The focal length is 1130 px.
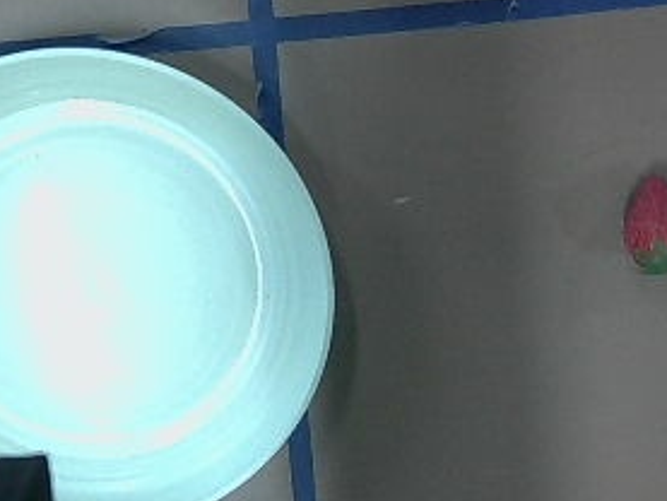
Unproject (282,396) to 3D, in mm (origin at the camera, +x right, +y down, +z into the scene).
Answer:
(-21, 60, 467)

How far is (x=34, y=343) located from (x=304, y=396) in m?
0.11

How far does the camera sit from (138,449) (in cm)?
47.8

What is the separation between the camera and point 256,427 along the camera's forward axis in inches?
18.52

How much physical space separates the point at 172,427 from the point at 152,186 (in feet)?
0.34

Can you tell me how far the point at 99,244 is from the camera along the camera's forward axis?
1.497 feet

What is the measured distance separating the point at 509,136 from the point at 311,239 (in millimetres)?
92

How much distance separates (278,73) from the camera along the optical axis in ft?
1.47

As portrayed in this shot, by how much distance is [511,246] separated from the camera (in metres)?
0.47

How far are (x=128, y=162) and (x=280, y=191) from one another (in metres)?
0.06

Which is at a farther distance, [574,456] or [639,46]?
[574,456]

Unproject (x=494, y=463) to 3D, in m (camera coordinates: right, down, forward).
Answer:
(0.070, 0.093, 0.498)

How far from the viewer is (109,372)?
0.47 m

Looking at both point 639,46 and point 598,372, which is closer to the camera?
point 639,46

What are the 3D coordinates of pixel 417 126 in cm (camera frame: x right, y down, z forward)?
(3.4, -5.0, 45.7)

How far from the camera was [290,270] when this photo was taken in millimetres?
455

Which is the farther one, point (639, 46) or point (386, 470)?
point (386, 470)

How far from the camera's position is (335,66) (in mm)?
448

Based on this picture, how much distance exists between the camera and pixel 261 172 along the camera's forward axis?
0.44 metres

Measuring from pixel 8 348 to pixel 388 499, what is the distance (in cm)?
17.7

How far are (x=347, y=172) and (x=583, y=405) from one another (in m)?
0.15
